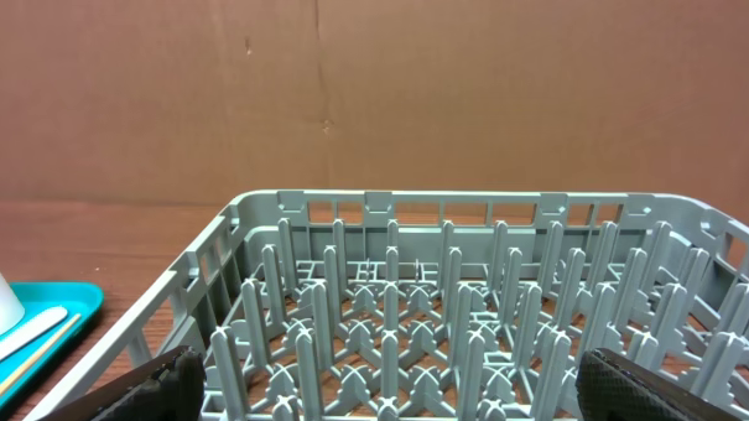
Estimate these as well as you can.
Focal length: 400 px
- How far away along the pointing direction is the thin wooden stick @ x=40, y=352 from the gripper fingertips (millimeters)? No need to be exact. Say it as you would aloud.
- one hundred ninety millimetres
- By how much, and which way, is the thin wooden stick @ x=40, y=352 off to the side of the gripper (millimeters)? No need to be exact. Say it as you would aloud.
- left: three hundred two millimetres
